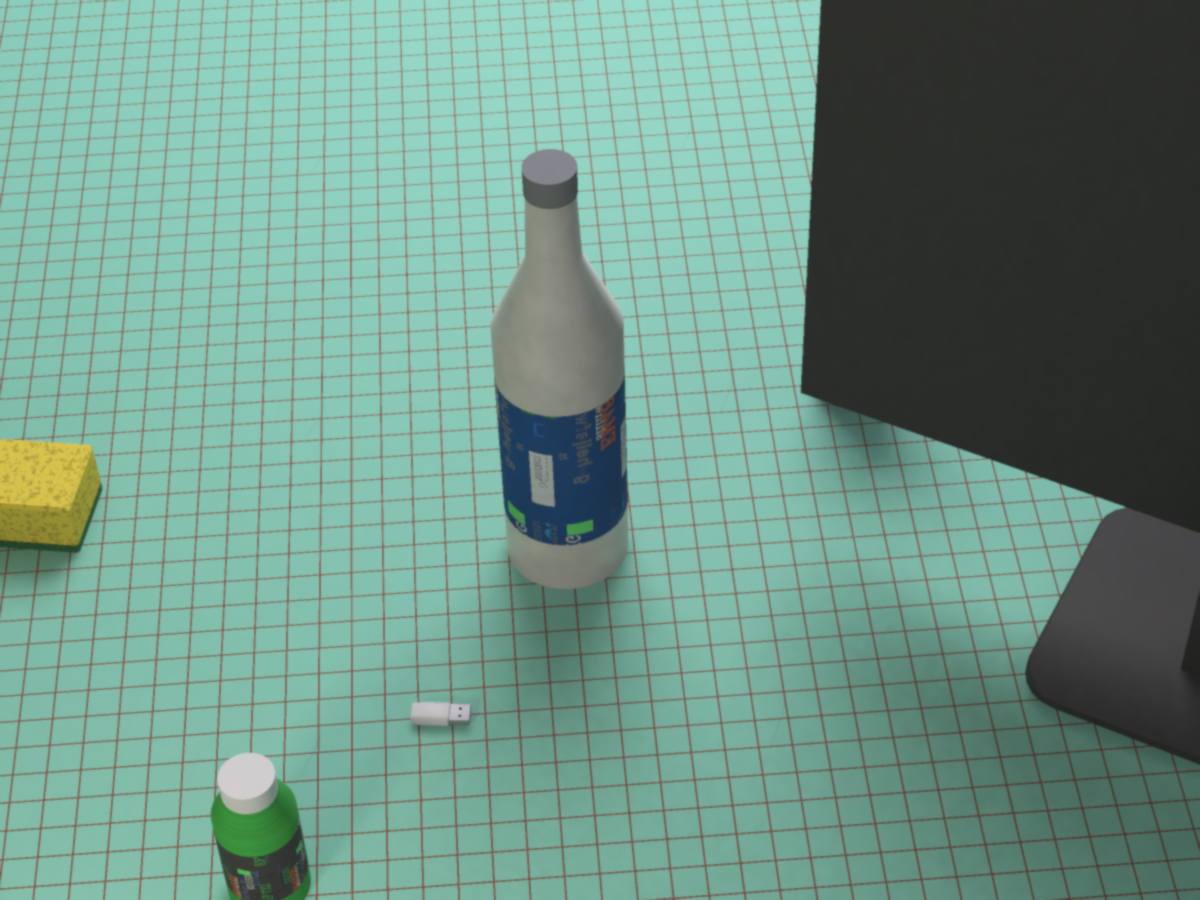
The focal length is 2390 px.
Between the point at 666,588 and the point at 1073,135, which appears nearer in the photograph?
the point at 1073,135

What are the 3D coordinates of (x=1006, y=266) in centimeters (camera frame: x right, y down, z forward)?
(22.0, -9.9, 129.7)

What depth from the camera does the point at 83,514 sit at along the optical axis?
1499mm

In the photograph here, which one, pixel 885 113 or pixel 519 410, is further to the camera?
pixel 519 410

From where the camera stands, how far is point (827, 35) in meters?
1.25

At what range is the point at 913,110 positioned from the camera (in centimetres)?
125.7

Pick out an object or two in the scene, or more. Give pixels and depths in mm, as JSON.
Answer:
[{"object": "bottle", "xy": [259, 832], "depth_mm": 1257}]

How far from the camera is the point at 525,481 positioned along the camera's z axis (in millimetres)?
1409

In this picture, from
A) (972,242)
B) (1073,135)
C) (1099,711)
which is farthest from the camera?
(1099,711)

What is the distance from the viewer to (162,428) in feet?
5.16

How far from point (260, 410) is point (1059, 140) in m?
0.60

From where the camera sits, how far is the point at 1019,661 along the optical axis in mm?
1421

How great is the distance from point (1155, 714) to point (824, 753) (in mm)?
192

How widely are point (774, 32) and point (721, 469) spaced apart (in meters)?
0.47

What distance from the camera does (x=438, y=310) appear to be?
64.83 inches

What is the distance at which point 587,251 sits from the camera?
1.69 metres

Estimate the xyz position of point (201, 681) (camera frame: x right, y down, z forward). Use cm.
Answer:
(-23.7, 13.8, 142.5)

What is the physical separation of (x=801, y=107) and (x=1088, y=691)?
1.904 feet
